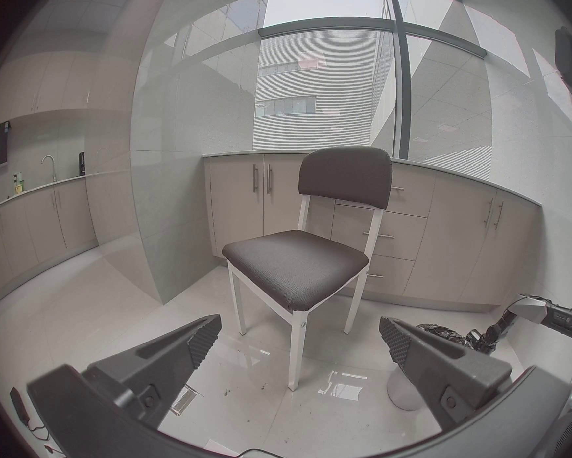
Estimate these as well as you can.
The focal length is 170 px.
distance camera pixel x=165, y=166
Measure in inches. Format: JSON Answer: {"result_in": 28.7}
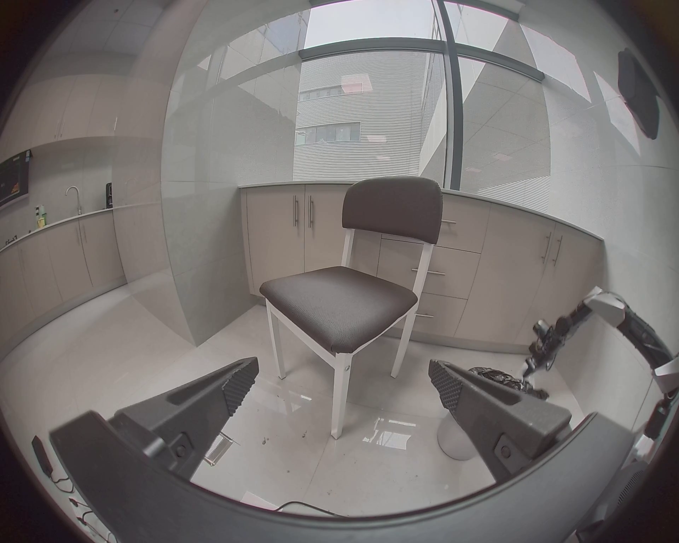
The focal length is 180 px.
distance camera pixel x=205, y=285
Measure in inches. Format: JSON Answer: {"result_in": 31.6}
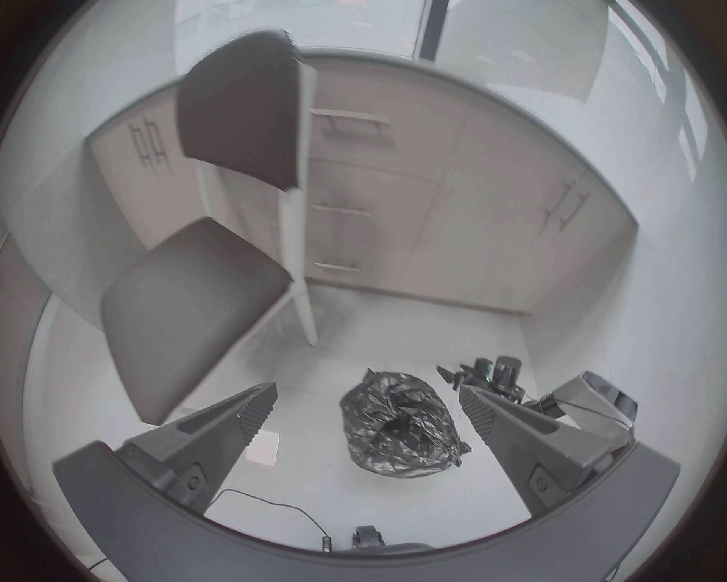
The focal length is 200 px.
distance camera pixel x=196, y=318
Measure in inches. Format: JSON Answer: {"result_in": 10.5}
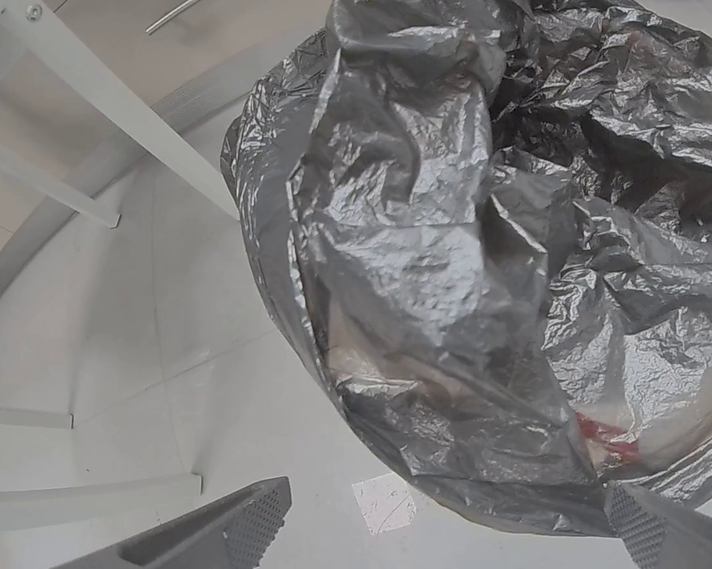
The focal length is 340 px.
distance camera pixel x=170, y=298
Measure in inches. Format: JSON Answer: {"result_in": 19.6}
